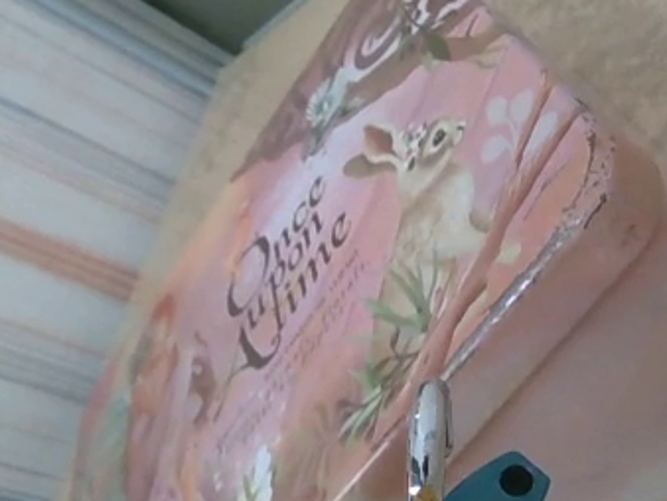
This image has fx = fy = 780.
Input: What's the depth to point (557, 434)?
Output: 0.153 m
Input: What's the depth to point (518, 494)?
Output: 0.104 m
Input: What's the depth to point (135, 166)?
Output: 0.822 m
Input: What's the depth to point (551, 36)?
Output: 0.318 m
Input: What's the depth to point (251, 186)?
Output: 0.284 m
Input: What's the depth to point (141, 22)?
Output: 0.825 m
